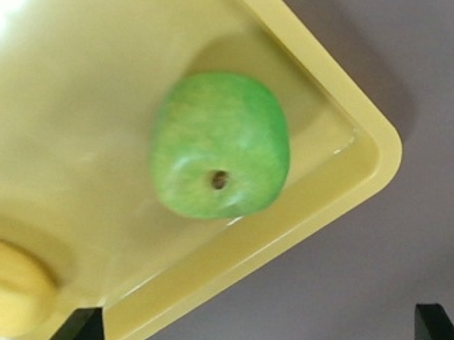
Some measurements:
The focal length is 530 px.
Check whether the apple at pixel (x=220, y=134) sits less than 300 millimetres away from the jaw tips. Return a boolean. True
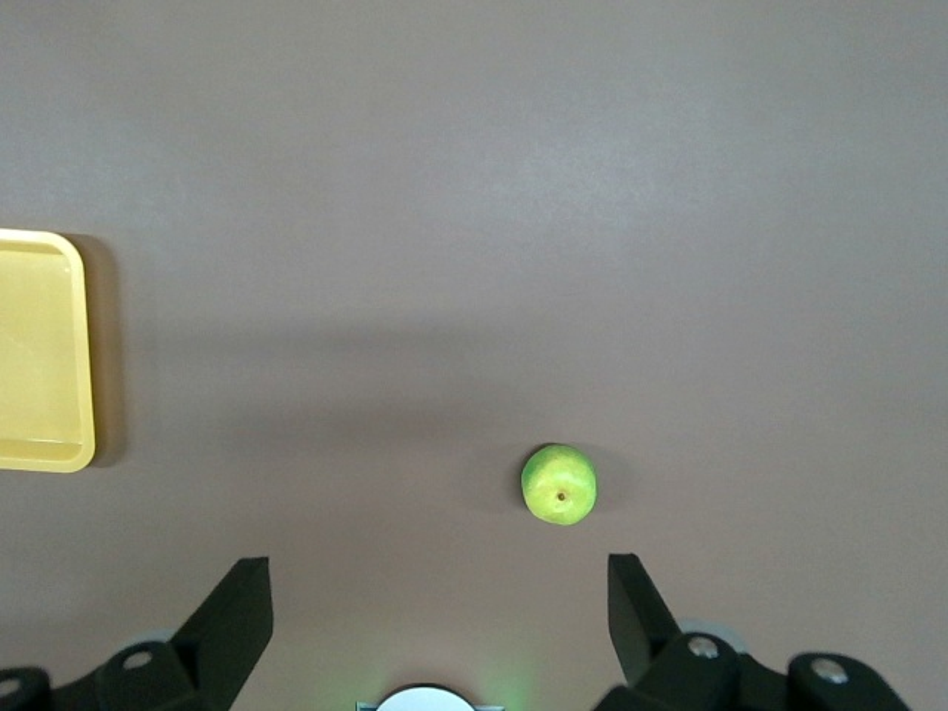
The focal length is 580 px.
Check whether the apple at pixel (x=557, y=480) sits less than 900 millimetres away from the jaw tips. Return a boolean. True
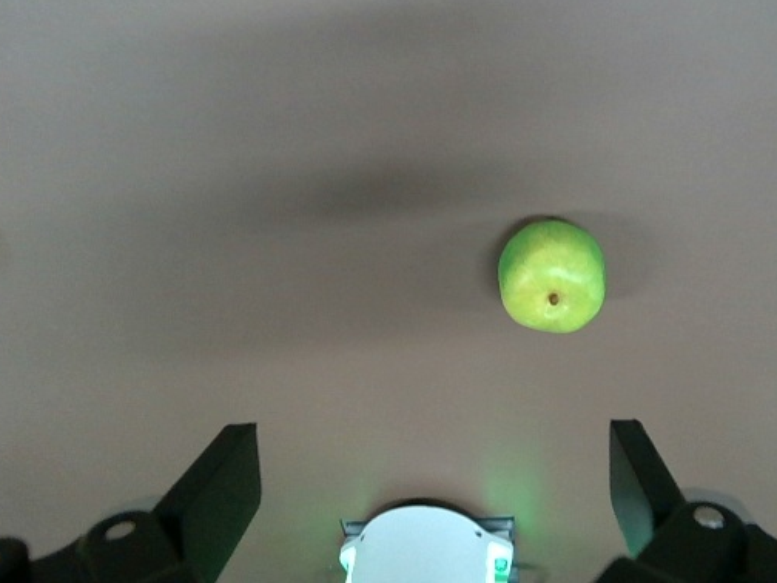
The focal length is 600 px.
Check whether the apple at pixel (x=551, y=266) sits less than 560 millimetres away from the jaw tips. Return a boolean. True
